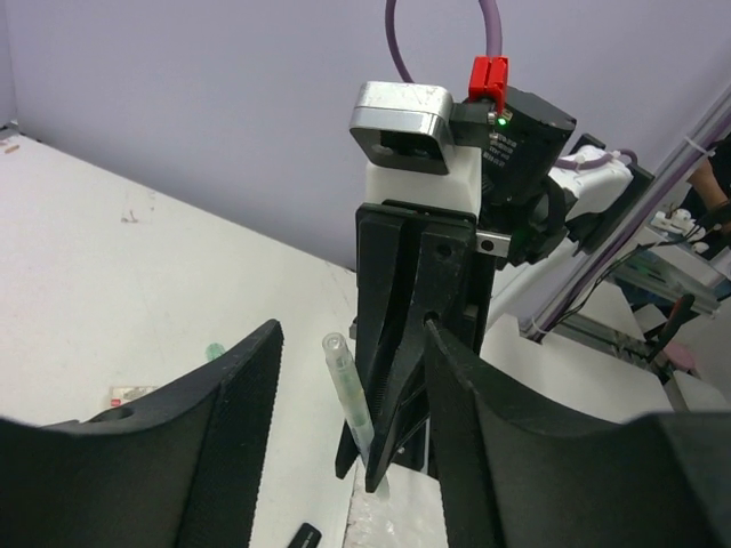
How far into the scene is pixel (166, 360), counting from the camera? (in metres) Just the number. 0.549
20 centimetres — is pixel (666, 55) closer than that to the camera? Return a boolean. False
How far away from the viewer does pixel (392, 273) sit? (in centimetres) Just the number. 21.5
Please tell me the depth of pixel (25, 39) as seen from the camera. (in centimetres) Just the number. 71.2
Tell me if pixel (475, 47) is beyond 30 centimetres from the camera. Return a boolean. True
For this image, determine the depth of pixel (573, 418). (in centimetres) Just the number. 7.0
